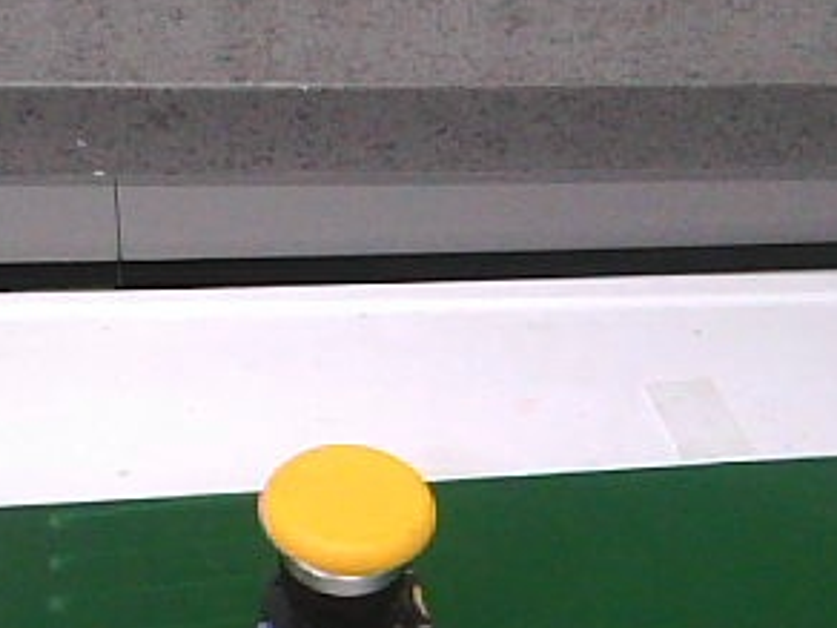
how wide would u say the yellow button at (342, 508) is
roughly 38mm
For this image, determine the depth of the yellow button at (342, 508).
About 305mm from the camera.
